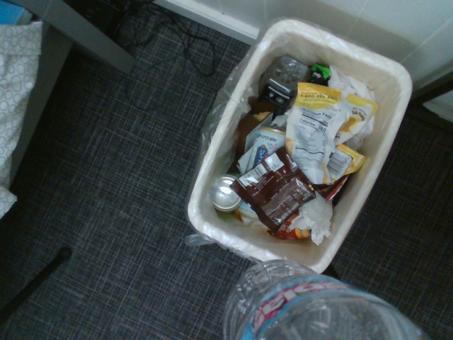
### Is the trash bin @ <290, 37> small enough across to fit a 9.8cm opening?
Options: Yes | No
No

